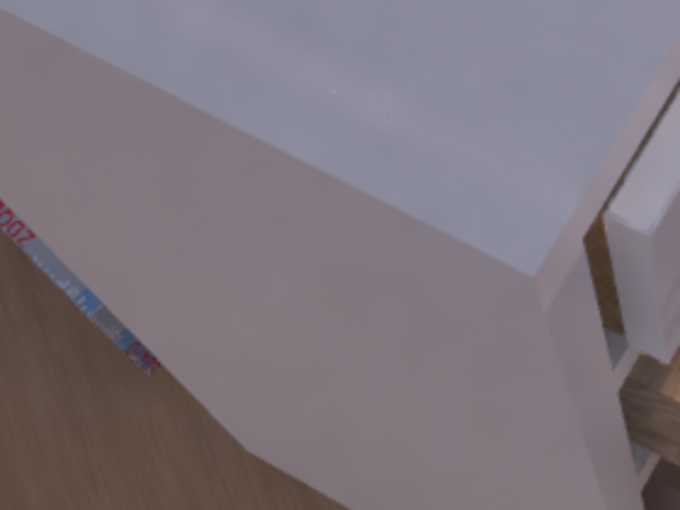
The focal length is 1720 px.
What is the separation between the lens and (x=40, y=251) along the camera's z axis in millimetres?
899

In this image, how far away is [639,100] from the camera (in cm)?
35.3

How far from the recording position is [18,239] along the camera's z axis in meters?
0.90

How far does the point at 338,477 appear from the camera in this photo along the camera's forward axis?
814mm

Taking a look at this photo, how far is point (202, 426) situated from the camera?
946 mm

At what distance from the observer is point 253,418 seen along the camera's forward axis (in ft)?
2.62

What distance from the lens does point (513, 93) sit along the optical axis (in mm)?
360

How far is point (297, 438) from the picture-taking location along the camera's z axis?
77.2 cm
